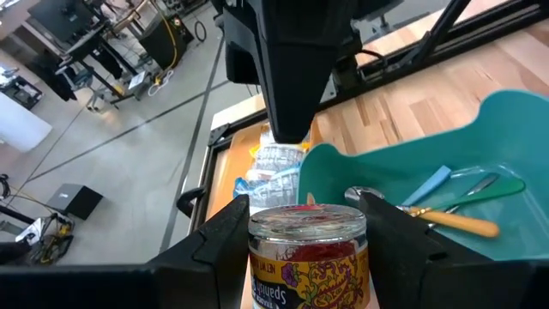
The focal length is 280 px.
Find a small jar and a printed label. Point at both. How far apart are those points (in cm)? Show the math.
Small jar: pixel (307, 237), depth ≈ 7.9 cm
Printed label: pixel (327, 283), depth ≈ 7.6 cm
Offset across the image ≈ 1.3 cm
Depth offset = 7.9 - 7.6 = 0.3 cm
Distance = sqrt(offset across the image^2 + depth offset^2) = sqrt(1.3^2 + 0.3^2) = 1.3 cm
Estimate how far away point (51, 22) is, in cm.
340.0
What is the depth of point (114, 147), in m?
3.487
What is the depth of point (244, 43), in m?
0.138
